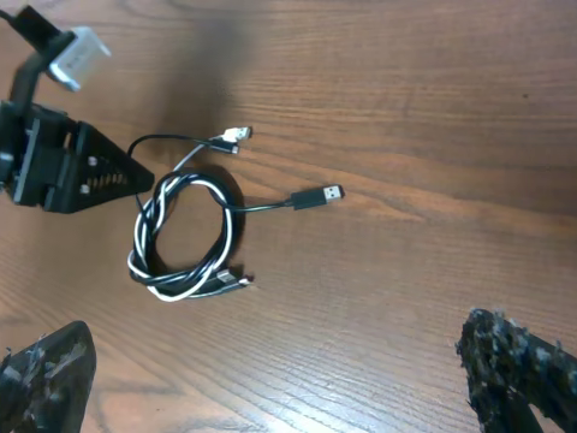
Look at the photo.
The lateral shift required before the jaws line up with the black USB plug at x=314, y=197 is 1.5 inches right.
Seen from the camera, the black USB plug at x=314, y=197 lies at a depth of 12.8 inches.
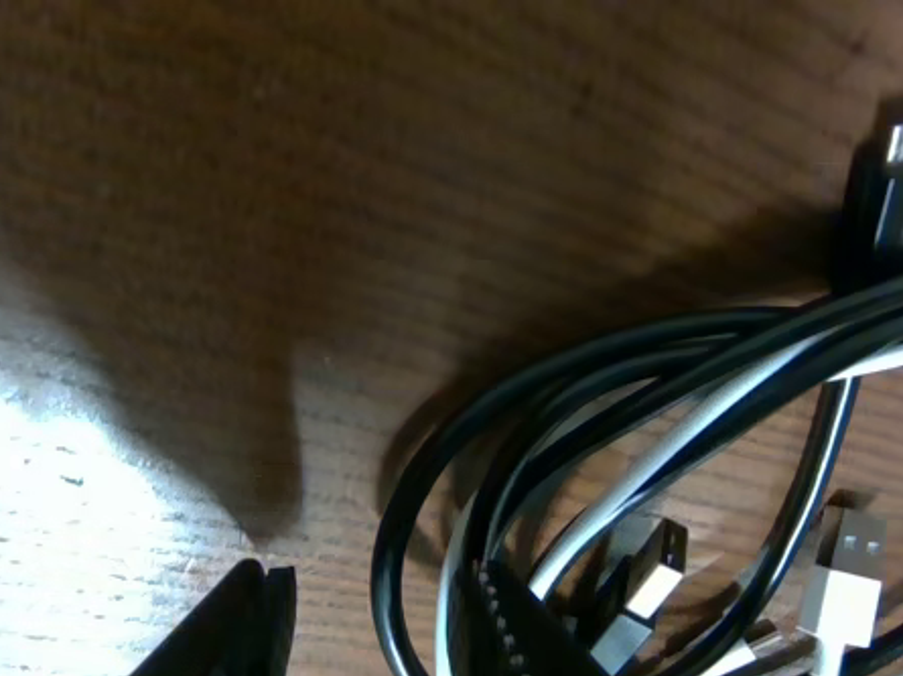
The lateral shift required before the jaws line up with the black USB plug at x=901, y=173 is 2.9 inches right.
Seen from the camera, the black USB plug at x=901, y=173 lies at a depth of 3.6 inches.
